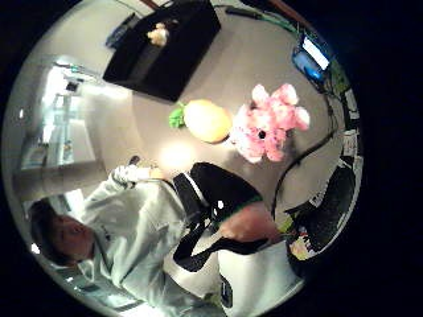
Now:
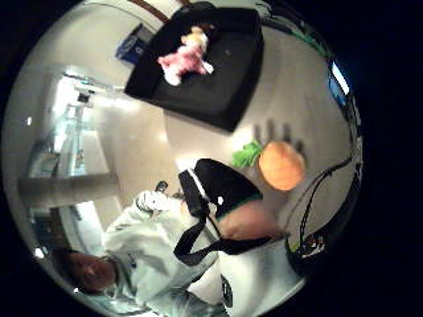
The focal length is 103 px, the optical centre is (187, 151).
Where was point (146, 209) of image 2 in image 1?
[120, 181]
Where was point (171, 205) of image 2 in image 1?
[143, 177]
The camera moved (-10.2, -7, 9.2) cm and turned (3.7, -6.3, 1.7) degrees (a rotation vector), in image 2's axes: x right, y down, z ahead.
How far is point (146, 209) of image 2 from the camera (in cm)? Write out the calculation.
In image 1: (120, 181)
Lens distortion: too large to triangulate
Depth ≈ 44.1 cm
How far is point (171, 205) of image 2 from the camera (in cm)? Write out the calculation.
In image 1: (143, 177)
Lens distortion: too large to triangulate
Depth ≈ 44.2 cm
